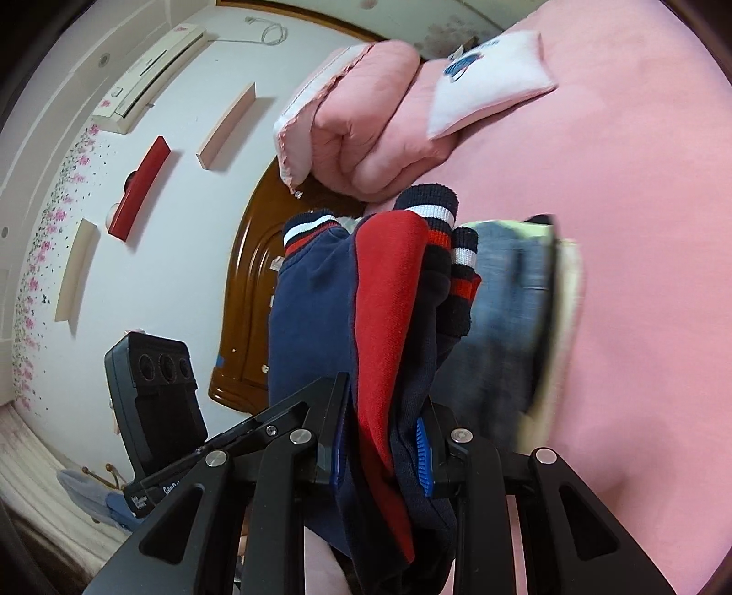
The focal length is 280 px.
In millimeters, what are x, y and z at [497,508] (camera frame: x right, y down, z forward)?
(27, 42, 46)

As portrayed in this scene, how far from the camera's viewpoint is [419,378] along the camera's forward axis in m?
0.088

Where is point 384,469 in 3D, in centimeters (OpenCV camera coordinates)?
(0.3, 5.3, 8.6)

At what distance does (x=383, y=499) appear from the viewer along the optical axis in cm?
8.6

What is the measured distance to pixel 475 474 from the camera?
0.056 metres

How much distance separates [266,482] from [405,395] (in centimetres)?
5.0

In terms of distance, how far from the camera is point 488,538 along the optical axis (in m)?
0.040

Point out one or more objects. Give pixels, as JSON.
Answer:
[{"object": "wooden headboard", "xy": [256, 297]}]

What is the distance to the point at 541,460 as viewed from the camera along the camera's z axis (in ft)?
0.197

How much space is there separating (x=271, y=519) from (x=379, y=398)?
4.8cm

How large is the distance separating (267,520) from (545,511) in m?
0.062

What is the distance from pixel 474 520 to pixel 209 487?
60 mm

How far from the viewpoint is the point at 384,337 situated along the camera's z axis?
0.084 metres

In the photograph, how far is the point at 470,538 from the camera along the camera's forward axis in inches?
1.58

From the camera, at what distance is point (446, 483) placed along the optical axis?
2.36 inches
